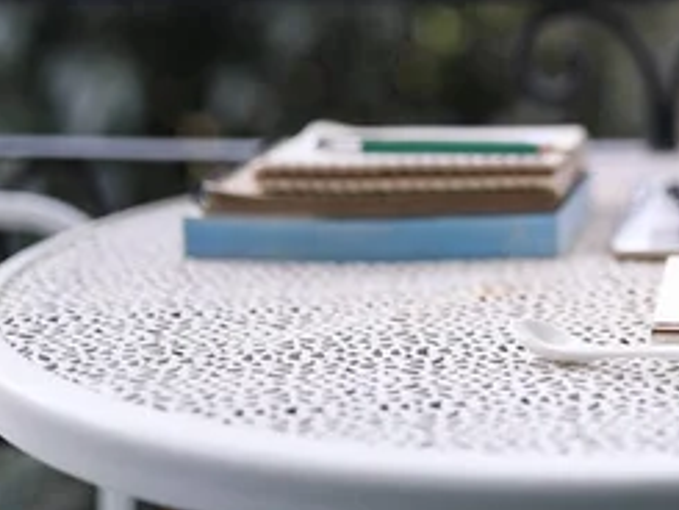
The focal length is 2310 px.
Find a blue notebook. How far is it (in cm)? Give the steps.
Position in the image: (392, 236)
Endpoints: (187, 242), (583, 228)
Size in pixels = sqrt((583 - 187)**2 + (242 - 228)**2) = 396 px
True size ~ 20.0 cm
Depth = focal length * true size / size in pixels = 2310 * 20.0 / 396 = 116.7 cm
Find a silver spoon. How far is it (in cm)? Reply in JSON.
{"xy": [583, 353], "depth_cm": 97.9}
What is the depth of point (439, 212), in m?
1.178
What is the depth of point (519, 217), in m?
1.179
